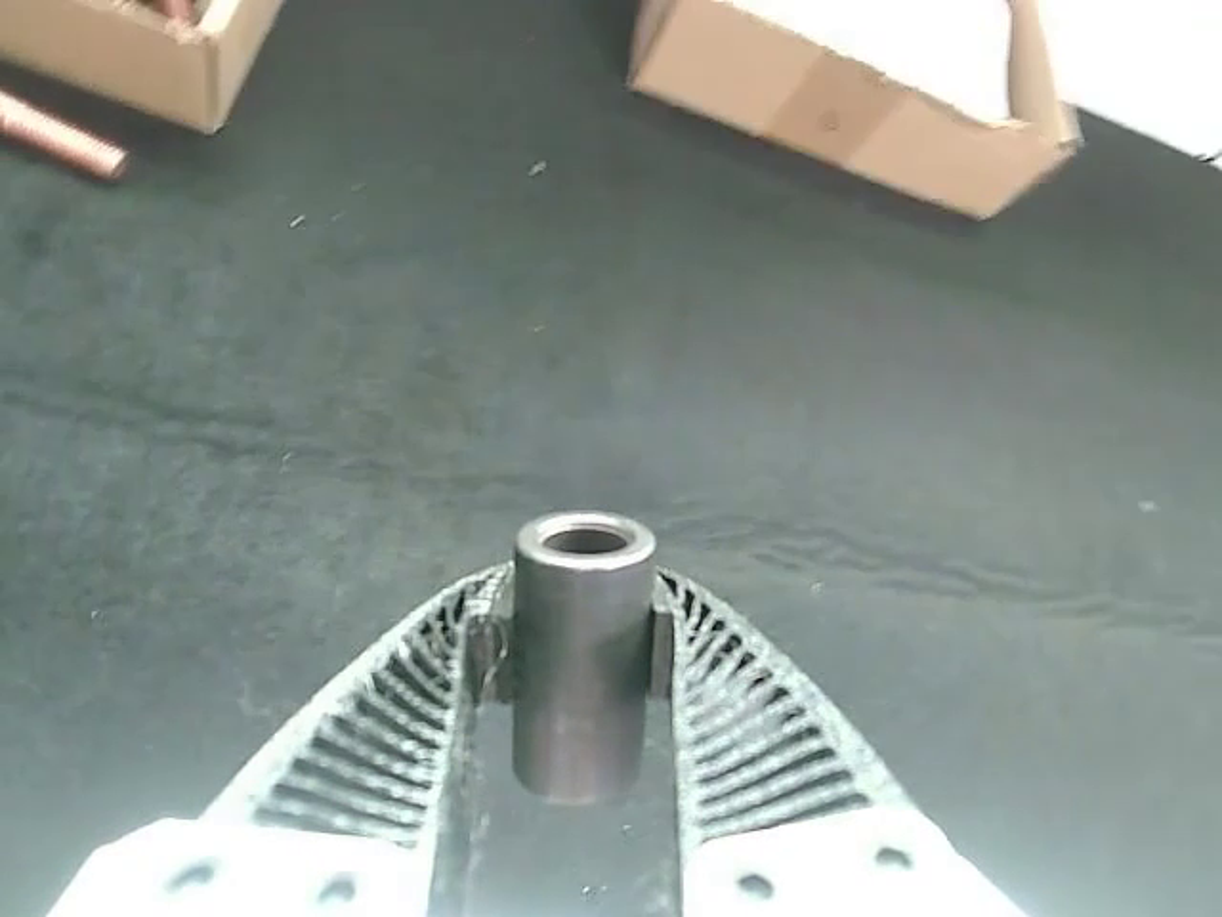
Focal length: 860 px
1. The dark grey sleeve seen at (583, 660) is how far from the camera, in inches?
4.6 in
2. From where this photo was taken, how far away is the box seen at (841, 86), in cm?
34.6 cm
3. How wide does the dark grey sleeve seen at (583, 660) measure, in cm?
2.0 cm
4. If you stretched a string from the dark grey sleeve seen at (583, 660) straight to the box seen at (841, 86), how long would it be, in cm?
30.3 cm
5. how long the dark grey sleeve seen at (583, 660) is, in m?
0.042 m
